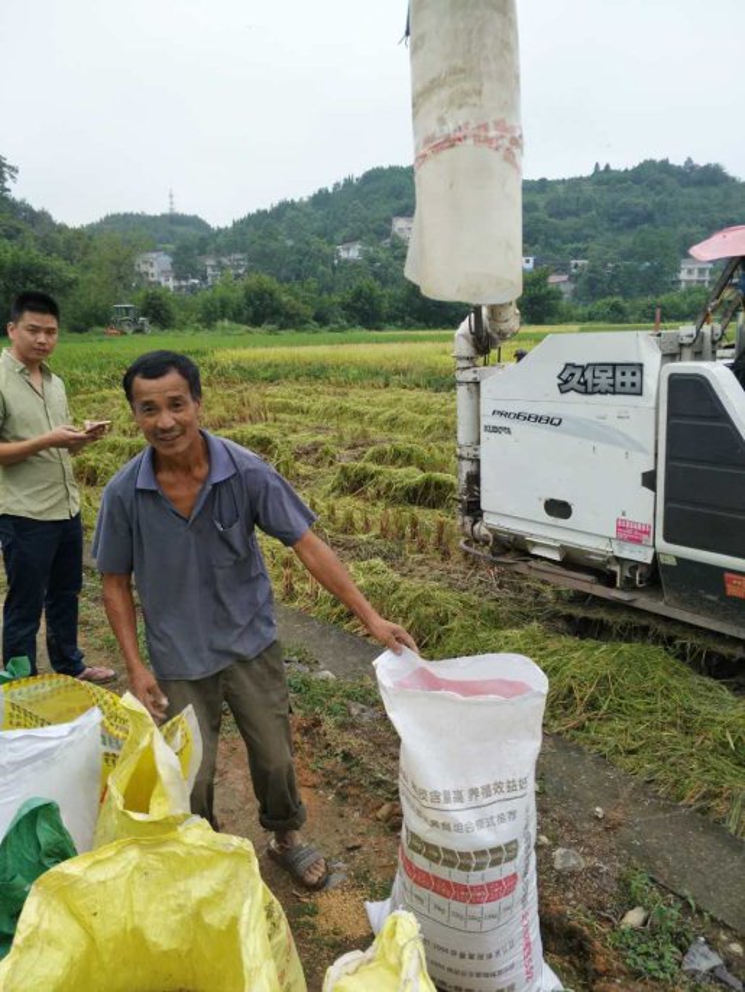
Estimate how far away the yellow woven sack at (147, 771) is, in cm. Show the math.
Endpoints: (129, 693), (102, 846)
Physical size ≈ 31.8 cm
Size in pixels = √((129 − 102)² + (846 − 693)²) = 155 px
Focal length ≈ 710 px
Distance from the camera = focal length × physical size / size in pixels = 710 × 31.8 / 155 = 145.7 cm
